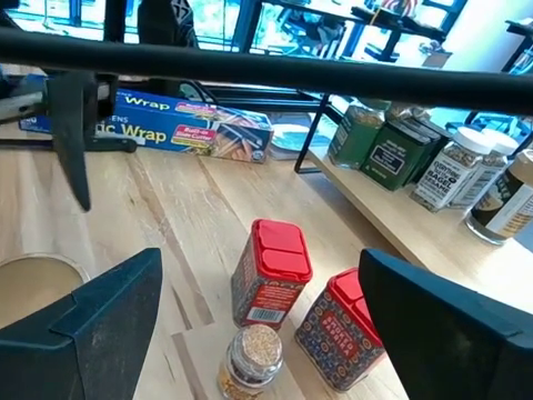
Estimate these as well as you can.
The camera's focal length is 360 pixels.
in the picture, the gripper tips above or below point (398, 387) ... above
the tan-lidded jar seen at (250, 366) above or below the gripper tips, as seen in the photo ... below
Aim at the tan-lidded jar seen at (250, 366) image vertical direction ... down
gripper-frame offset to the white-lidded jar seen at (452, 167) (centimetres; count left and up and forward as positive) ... [-27.0, -6.1, 34.1]
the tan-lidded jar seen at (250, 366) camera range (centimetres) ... 24.7
